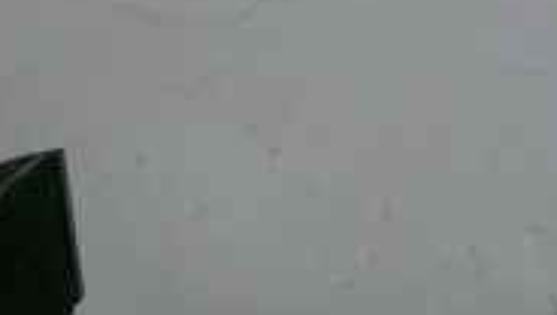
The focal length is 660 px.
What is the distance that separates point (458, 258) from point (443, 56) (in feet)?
0.299

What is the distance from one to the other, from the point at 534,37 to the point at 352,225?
0.373 feet

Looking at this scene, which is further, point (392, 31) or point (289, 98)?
point (392, 31)

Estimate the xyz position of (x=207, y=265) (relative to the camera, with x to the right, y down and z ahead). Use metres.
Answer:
(-0.020, 0.030, 0.189)

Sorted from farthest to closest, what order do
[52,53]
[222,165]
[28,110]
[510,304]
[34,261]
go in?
[52,53] > [28,110] > [222,165] > [510,304] > [34,261]

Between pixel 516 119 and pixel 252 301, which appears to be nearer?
pixel 252 301

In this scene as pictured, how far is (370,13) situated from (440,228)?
110 millimetres

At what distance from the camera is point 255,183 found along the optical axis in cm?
20.9

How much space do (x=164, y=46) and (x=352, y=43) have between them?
0.243 ft

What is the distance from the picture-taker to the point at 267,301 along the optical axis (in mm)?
179

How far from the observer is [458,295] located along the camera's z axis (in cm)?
17.4

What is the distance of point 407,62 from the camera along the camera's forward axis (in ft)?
0.796

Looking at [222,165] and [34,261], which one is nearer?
[34,261]

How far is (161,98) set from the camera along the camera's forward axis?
0.793ft

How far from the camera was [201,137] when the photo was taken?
226mm

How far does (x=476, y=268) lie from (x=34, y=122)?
0.520ft

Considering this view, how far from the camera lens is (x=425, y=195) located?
19.9 centimetres

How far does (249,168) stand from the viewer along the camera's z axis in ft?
0.702

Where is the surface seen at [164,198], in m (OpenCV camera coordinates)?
(-0.035, 0.013, 0.208)

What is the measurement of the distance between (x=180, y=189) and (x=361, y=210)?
0.058 m

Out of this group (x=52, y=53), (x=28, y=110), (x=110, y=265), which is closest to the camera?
(x=110, y=265)

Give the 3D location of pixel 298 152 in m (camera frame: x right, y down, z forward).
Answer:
(0.007, -0.002, 0.216)

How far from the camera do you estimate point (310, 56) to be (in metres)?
0.251
